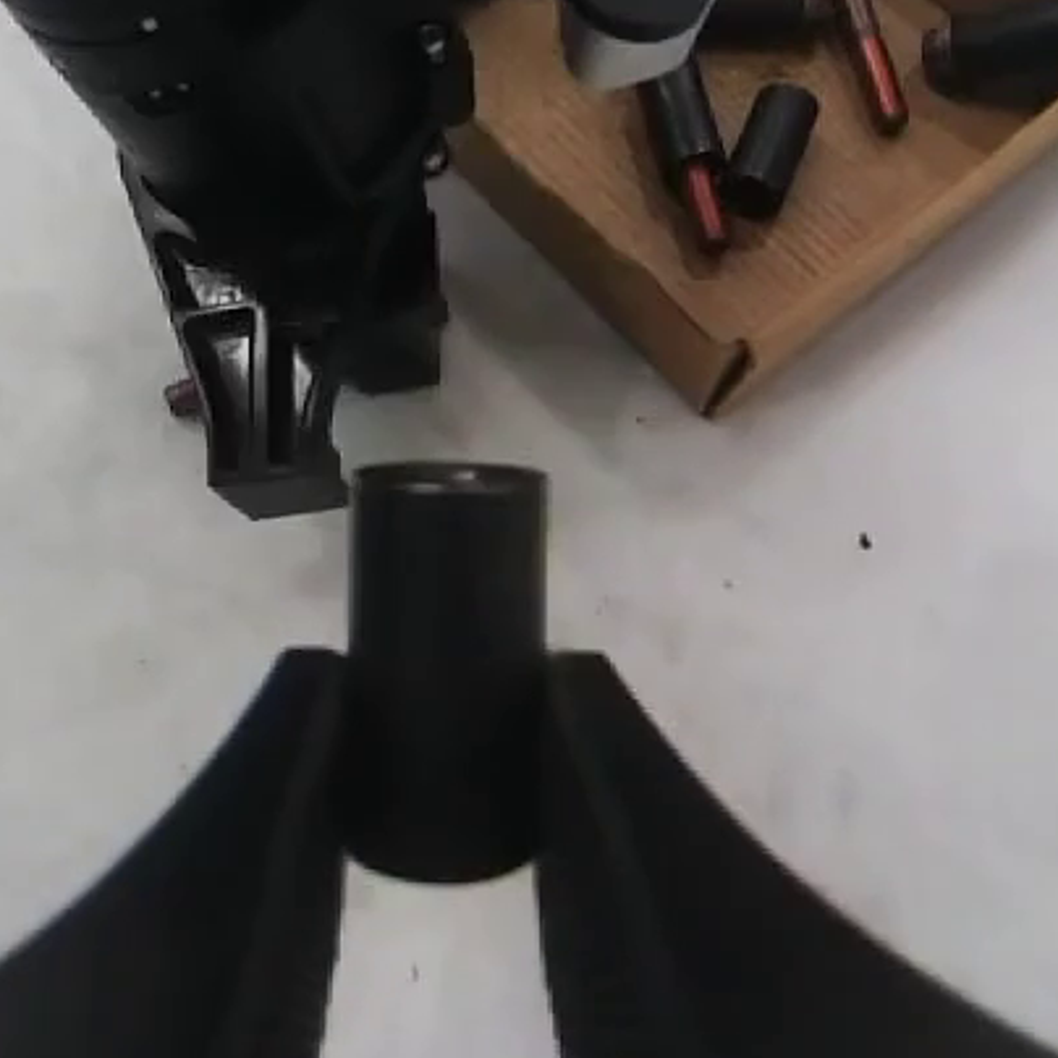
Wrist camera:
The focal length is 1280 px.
The short black sleeve at 768,145 — real length? Answer: 3.7 centimetres.
Quick check: width of the short black sleeve at 768,145? Answer: 1.7 centimetres.
What is the Euclidean distance between the short black sleeve at 768,145 and the small open box at 724,367? Answer: 7.2 centimetres.
Could you estimate how far the short black sleeve at 768,145 is from the camera? Answer: 33.5 centimetres.
